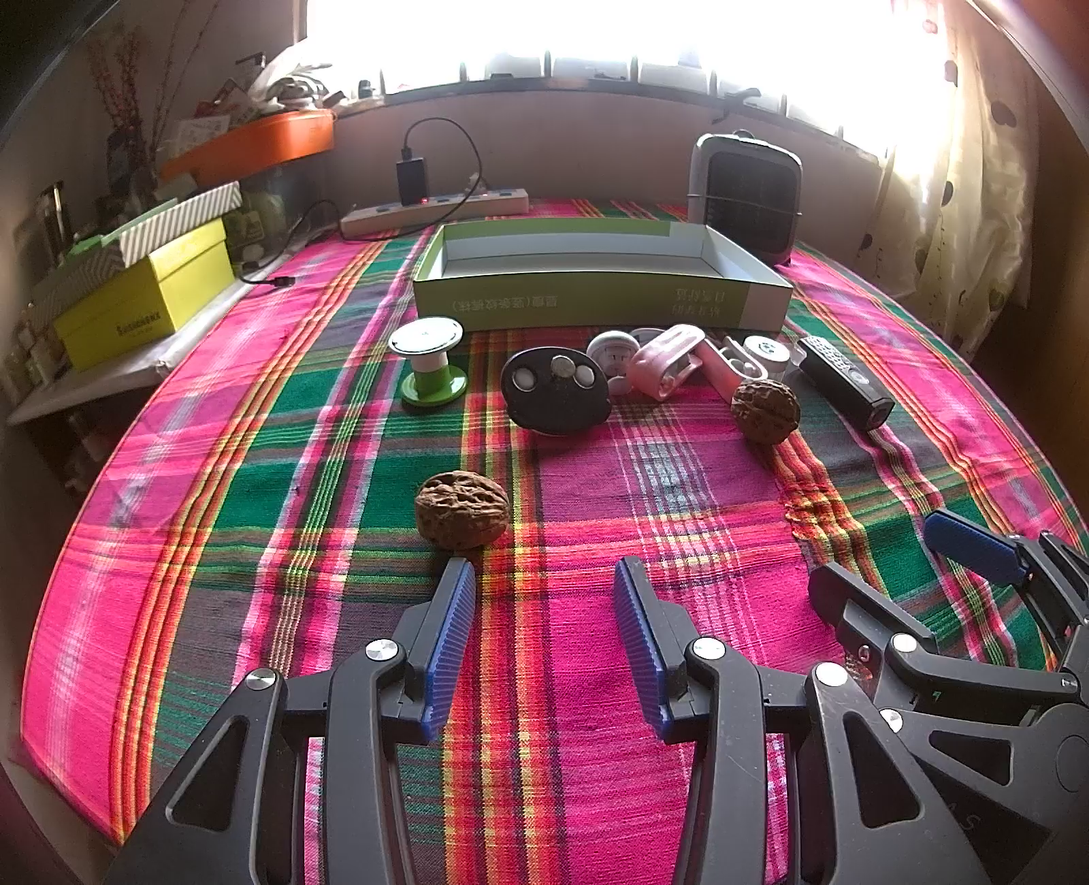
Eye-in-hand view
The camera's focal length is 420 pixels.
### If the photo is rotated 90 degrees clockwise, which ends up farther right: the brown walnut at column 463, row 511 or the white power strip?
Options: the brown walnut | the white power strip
the white power strip

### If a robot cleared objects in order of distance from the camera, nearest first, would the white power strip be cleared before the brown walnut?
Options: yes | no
no

